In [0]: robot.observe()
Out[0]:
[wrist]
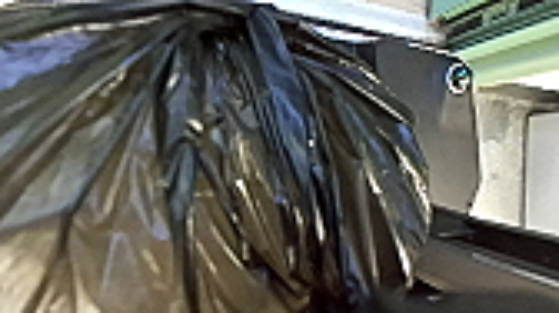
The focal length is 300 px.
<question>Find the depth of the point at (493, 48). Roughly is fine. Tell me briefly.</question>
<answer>About 77 cm.</answer>
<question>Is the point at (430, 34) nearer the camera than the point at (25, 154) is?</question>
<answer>No</answer>
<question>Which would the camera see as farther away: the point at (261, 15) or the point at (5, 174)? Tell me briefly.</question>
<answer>The point at (261, 15) is deeper.</answer>
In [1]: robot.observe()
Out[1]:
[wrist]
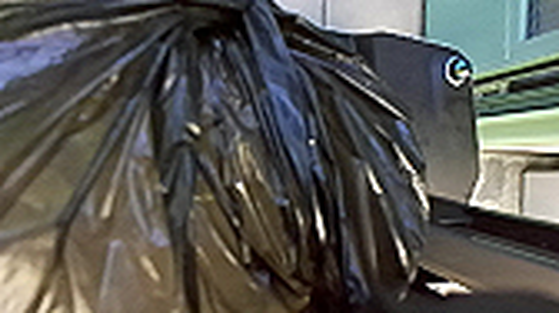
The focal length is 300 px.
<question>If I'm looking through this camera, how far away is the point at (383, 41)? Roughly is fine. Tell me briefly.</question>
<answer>I'd say 53 cm.</answer>
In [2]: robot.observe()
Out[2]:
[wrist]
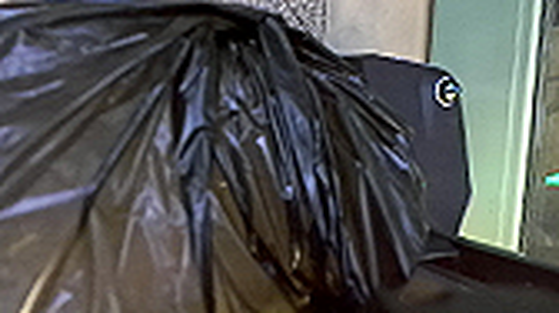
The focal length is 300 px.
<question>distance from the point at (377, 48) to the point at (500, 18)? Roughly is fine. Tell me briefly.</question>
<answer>~28 cm</answer>
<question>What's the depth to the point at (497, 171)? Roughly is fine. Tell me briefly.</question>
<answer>Maybe 69 cm.</answer>
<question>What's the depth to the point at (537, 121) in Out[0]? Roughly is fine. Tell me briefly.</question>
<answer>It's roughly 95 cm from the lens.</answer>
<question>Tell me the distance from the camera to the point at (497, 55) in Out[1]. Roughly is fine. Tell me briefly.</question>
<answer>That's 70 cm.</answer>
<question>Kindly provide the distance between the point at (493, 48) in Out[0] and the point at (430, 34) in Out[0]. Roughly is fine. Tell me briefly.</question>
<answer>Somewhere around 19 cm.</answer>
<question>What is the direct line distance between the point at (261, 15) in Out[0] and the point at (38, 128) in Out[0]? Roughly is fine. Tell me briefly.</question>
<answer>Just about 11 cm.</answer>
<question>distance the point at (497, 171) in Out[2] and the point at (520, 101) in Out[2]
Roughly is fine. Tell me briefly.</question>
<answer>Roughly 16 cm in a straight line.</answer>
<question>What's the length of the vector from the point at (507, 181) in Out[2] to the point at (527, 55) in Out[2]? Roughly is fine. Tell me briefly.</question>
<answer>Roughly 28 cm in a straight line.</answer>
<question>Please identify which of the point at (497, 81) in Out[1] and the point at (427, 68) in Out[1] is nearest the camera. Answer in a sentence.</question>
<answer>The point at (427, 68) in Out[1] is closer to the camera.</answer>
